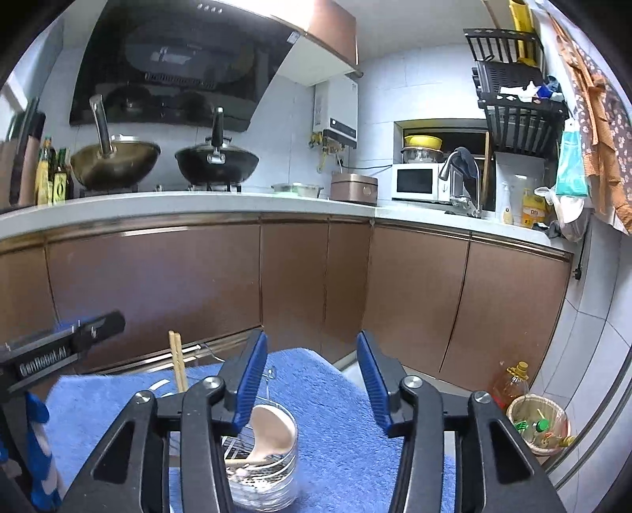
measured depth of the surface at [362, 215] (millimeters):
972
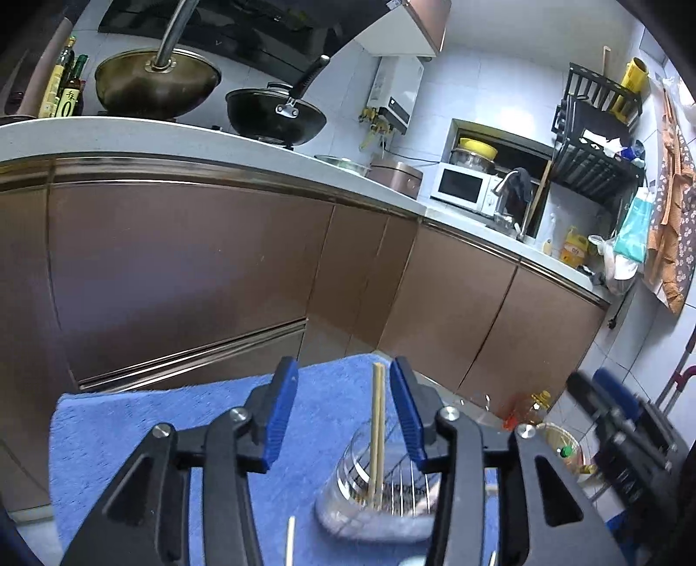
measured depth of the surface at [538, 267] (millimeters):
818
